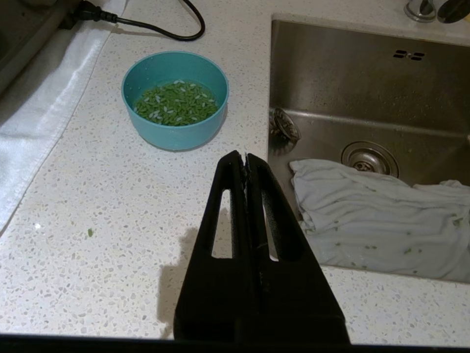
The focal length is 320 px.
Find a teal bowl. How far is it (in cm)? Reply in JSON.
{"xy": [167, 66], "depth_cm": 34.3}
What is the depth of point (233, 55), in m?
0.418
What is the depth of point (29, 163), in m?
0.325
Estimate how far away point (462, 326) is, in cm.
26.3
